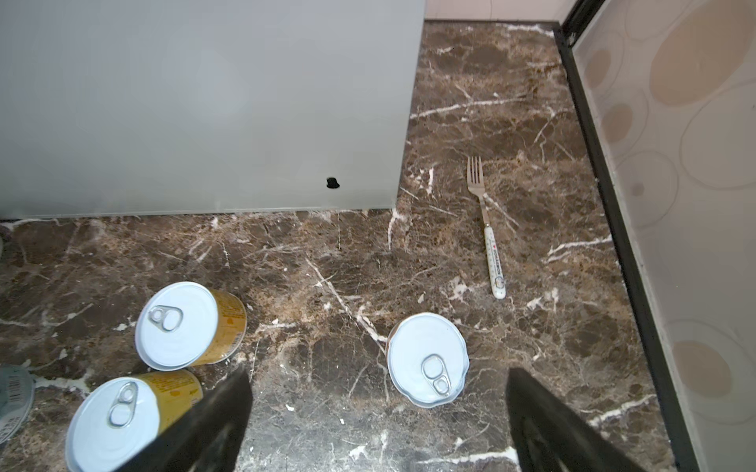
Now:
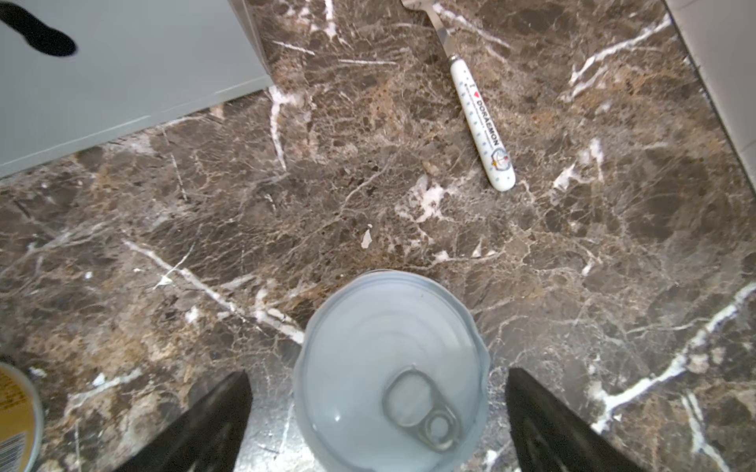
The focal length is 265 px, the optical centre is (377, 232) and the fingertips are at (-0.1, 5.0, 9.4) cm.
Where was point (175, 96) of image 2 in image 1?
[351, 201]
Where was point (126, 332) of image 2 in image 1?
[294, 302]
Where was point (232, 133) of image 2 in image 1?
[369, 224]
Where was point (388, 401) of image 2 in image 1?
[424, 365]
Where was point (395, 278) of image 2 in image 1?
[438, 317]
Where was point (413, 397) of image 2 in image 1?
[434, 366]
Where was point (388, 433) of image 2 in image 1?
[421, 377]
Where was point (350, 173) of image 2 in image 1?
[421, 262]
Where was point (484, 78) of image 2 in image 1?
[502, 237]
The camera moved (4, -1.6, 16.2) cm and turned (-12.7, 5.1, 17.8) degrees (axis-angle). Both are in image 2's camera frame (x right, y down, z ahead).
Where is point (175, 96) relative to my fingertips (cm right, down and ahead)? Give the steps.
Same point in image 1: (351, 201)
Lens distortion: small
Corrected for the turn = (351, 201) rotated by (12.7, -5.1, -17.8) degrees = (307, 153)
Shift in x = 307 - 175 = 132 px
Pixels from centre = 307 - 377 = -70 px
Depth = (focal length * move right - pixels from centre * move ahead) / shift = (265 * 4 - (-70) * 16.2) / 132 = (1060 - (-1134)) / 132 = 2194 / 132 = 16.6 cm
Right of the camera: about -12.7 cm
Down from the camera: about -8.0 cm
From the fingertips = (right, down, depth) - fingertips = (-12.7, -8.0, 16.6) - (-0.1, 5.0, 9.4) = (-12.6, -13.0, 7.2) cm
Between the fingers? no
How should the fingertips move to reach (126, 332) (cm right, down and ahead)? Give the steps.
Same point in image 1: (294, 302)
Lens distortion: small
Corrected for the turn = (294, 302) rotated by (12.7, -5.1, -17.8) degrees = (288, 269)
Shift in x = 288 - 126 = 162 px
Pixels from centre = 288 - 377 = -89 px
Depth = (focal length * move right - pixels from centre * move ahead) / shift = (265 * 4 - (-89) * 16.2) / 162 = (1060 - (-1441.8)) / 162 = 2501.8 / 162 = 15.4 cm
Right of the camera: about -14.6 cm
Down from the camera: about 5.4 cm
From the fingertips = (right, down, depth) - fingertips = (-14.6, 5.4, 15.4) - (-0.1, 5.0, 9.4) = (-14.5, 0.4, 6.0) cm
Between the fingers? no
